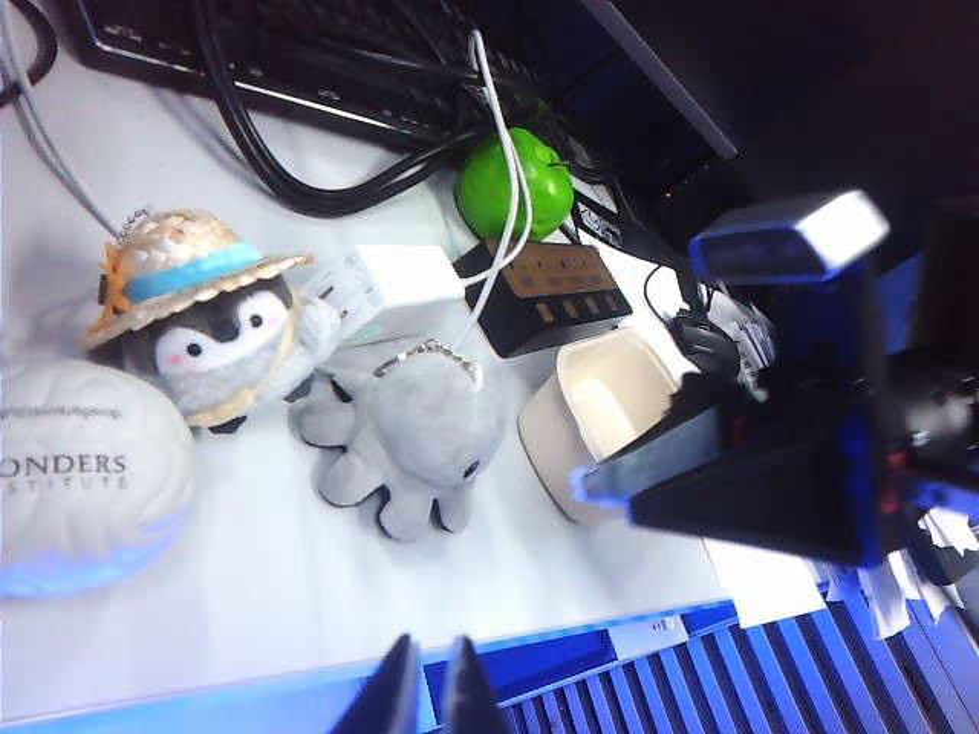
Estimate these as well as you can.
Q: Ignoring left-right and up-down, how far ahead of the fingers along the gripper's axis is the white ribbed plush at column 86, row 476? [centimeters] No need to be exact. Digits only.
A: 6
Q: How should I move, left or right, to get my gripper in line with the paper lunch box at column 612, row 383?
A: right
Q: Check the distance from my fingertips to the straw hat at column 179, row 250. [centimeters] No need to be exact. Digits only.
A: 16
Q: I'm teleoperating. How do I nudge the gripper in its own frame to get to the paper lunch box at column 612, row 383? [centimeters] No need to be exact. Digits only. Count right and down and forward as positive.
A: [9, 18, 39]
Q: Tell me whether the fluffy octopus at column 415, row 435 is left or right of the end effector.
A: left
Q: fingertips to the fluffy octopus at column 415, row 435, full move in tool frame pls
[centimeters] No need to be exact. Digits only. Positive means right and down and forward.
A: [-3, 8, 16]
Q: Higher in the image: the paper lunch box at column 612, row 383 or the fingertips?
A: the paper lunch box at column 612, row 383
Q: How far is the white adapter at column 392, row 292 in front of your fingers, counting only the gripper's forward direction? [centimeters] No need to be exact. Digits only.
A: 22
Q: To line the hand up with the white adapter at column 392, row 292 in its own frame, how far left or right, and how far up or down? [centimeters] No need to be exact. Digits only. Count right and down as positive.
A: [-4, 4]
